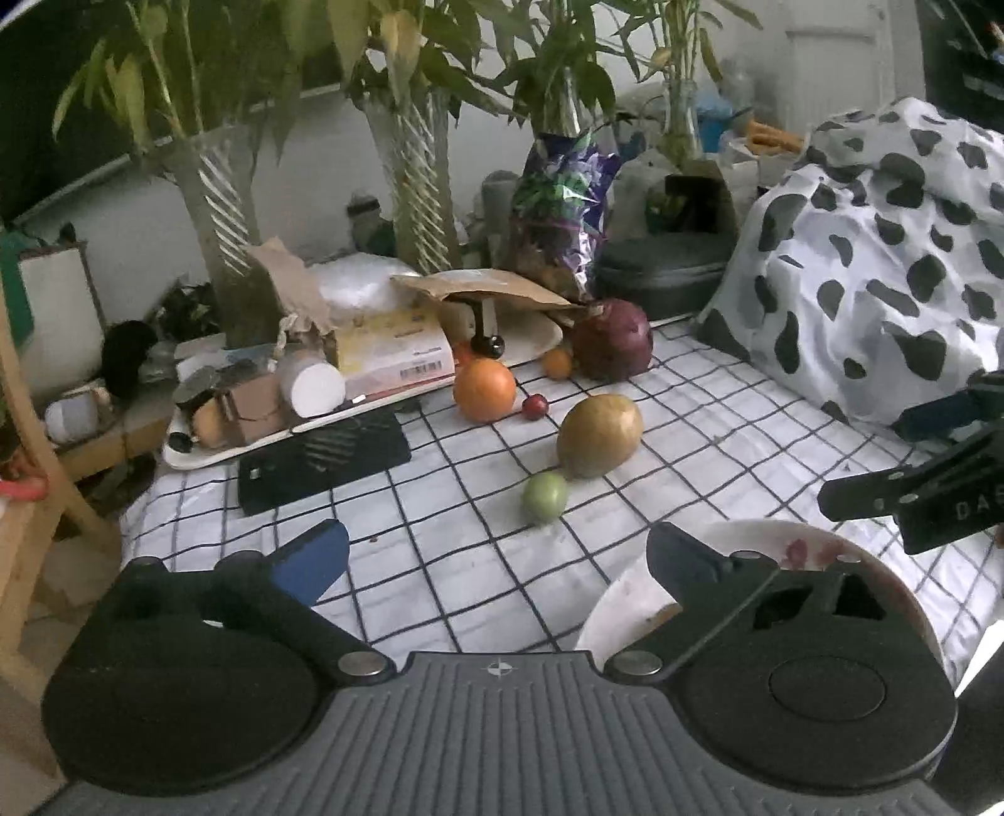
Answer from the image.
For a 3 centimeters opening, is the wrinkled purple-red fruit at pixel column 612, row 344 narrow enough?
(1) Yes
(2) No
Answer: (2)
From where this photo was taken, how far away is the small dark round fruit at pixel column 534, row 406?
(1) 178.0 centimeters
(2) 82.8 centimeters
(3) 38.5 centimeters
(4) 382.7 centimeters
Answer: (3)
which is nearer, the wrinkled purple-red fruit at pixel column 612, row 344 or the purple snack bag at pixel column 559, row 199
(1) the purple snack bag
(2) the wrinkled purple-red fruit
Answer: (2)
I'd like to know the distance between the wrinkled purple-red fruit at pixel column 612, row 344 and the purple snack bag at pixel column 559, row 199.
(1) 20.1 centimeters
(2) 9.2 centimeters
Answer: (1)
